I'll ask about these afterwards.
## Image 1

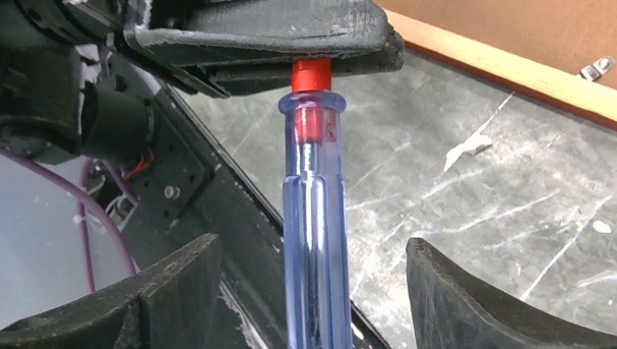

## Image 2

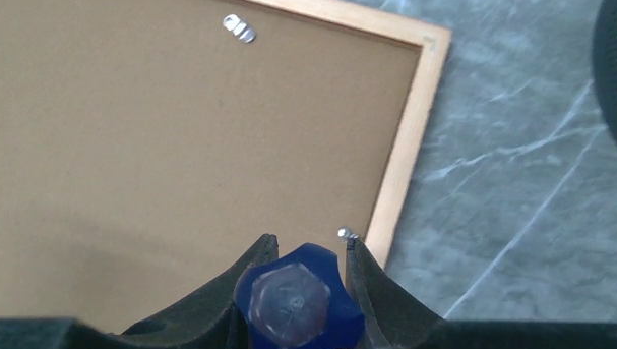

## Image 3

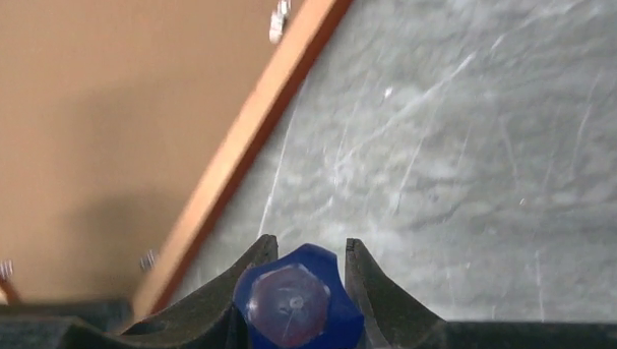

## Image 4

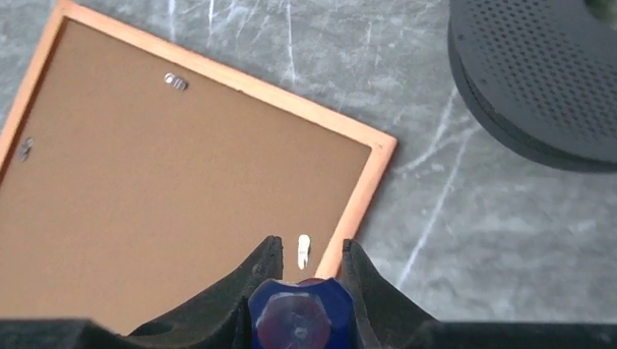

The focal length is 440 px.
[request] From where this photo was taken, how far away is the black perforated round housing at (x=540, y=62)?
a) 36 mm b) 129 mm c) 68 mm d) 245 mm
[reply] d
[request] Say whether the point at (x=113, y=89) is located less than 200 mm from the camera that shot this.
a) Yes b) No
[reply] b
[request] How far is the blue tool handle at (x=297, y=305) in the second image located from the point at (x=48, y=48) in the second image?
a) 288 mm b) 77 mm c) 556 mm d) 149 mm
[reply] a
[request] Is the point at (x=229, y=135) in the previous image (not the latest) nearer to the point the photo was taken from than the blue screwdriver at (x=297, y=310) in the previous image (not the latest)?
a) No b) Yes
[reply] a
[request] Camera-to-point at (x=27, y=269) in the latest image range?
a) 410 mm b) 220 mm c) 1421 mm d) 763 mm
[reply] a
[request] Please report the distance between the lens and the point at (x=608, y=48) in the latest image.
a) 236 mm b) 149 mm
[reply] a
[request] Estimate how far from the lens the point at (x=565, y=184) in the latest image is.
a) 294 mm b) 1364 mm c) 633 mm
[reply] a
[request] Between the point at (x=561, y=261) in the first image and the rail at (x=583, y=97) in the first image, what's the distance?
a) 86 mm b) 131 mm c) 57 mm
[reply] a
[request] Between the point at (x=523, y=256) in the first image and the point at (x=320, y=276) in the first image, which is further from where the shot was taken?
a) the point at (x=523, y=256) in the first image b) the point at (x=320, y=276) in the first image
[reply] a
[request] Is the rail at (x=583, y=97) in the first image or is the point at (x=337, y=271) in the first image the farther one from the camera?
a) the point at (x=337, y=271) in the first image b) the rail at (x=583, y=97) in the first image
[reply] b
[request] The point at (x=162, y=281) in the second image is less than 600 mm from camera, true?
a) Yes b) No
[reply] a
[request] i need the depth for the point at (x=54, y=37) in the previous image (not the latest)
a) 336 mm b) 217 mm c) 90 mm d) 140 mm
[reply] a
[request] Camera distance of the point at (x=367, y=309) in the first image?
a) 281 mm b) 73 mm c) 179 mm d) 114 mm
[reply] a
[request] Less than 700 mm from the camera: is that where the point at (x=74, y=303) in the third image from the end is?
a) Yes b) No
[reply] a
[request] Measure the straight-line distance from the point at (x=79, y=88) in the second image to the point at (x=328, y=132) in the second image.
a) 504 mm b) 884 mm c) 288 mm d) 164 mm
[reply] d
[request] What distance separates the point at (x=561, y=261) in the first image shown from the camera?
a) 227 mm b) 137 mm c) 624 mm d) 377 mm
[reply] a
